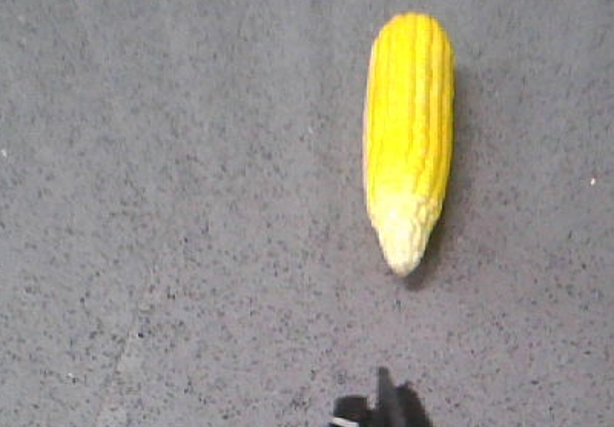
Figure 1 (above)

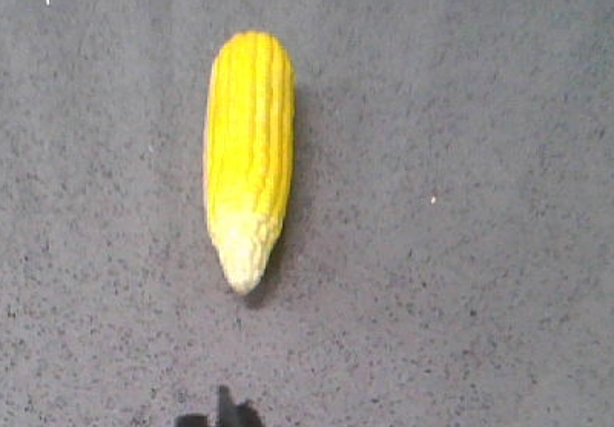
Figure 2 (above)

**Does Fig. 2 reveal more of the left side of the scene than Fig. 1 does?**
no

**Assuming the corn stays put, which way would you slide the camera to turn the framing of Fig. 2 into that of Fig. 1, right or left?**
left

